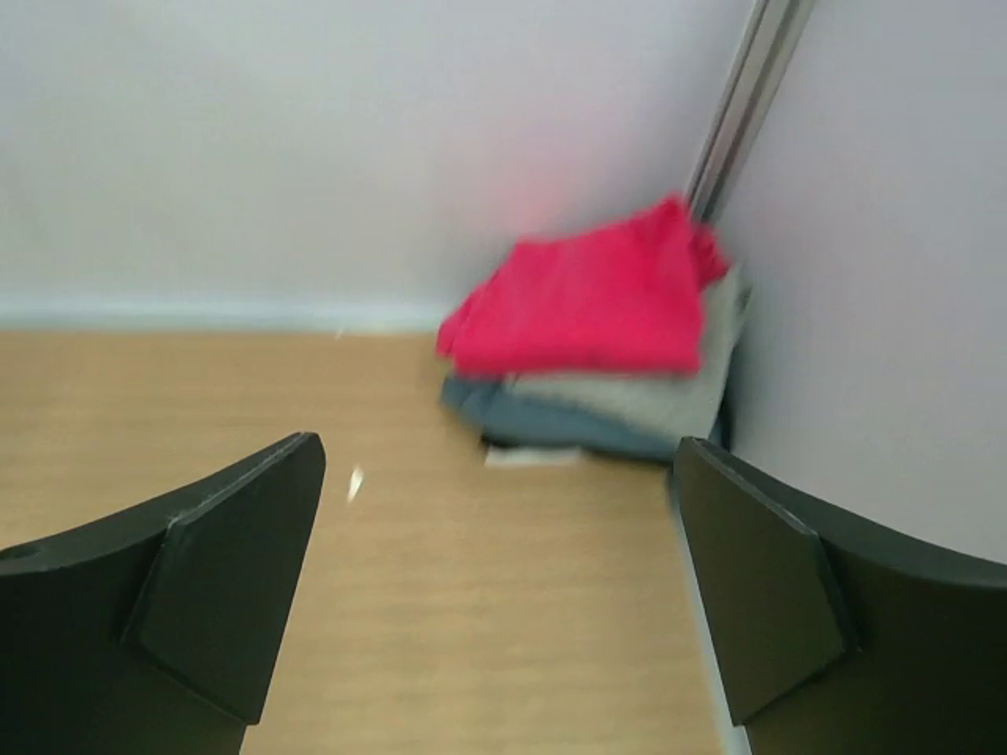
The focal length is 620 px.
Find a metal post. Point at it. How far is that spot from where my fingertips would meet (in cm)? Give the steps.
Where the fingertips would meet: pixel (494, 451), depth ≈ 14.9 cm
Metal post: pixel (754, 95), depth ≈ 50.6 cm
Ahead = object depth - fingertip depth = 50.6 - 14.9 = 35.7 cm
Right of the fingertips ≈ 20.9 cm
Down from the fingertips ≈ -25.1 cm
Straight-line distance = sqrt(ahead^2 + right^2 + down^2) = sqrt(35.7^2 + 20.9^2 + (-25.1)^2) = 48.4 cm
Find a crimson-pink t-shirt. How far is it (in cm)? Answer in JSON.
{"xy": [590, 301], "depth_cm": 51.3}
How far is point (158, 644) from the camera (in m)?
0.081
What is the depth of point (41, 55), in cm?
46.4
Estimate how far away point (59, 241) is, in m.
0.598
